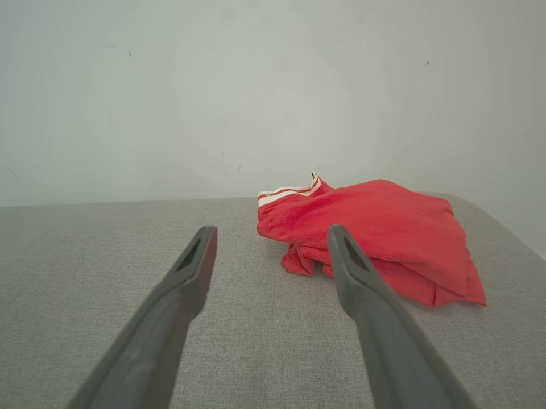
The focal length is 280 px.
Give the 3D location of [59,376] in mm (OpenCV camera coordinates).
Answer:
(-170, 137, 217)

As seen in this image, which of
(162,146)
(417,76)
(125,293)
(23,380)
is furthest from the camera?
(162,146)

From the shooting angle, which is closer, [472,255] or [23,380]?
[23,380]

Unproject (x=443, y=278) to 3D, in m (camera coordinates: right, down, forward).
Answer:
(0.146, 0.064, 0.234)

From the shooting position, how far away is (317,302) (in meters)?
0.262

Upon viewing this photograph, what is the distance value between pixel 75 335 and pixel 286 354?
0.614 feet

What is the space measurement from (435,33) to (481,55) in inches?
3.84

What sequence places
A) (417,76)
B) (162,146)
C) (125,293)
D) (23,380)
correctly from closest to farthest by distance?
1. (23,380)
2. (125,293)
3. (417,76)
4. (162,146)

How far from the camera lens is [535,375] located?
203 mm

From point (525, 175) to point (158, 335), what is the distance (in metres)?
0.775

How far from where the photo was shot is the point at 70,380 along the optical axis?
0.214 m

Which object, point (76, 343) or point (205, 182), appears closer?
point (76, 343)

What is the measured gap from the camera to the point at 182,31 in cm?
49.7

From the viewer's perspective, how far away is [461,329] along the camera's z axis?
0.777 feet

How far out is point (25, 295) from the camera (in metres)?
0.289

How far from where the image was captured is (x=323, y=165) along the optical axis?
1.958 feet

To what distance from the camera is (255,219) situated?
39.6 centimetres

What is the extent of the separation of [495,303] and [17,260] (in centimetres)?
53.9

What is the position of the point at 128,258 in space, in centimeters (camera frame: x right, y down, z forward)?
(-17.0, 6.4, 32.9)

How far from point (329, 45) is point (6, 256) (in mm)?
581

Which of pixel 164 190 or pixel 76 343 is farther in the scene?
pixel 164 190

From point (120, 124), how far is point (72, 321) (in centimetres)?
44.7

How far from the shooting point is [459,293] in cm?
23.3
